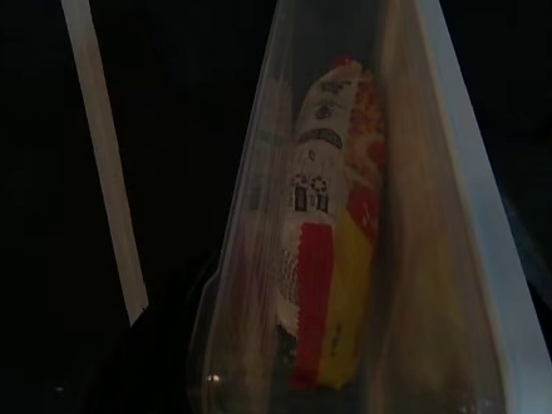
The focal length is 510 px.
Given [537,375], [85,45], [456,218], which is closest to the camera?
[537,375]

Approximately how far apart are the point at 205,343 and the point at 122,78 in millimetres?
546

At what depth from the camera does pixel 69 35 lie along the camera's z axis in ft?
1.862

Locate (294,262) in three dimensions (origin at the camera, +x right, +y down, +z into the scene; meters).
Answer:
(0.004, 0.012, 0.110)

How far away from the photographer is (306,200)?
124mm

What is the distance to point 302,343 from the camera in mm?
96

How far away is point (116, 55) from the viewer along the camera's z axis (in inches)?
22.52

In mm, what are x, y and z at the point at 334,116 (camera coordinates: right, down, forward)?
(17, -26, 147)

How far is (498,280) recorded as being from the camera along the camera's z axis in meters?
0.081

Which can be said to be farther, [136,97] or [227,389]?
[136,97]

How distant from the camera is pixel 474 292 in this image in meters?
0.082

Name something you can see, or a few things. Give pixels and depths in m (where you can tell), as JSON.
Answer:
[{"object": "clear lidded plastic container", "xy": [407, 284]}, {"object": "red-and-yellow packet", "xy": [330, 247], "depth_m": 0.113}]

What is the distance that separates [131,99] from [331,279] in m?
0.523

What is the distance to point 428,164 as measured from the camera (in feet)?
0.385

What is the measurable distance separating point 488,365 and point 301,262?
4.8 centimetres

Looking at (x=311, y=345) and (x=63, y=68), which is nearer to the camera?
(x=311, y=345)

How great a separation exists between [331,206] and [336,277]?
20 mm

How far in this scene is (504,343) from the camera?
7.2 cm
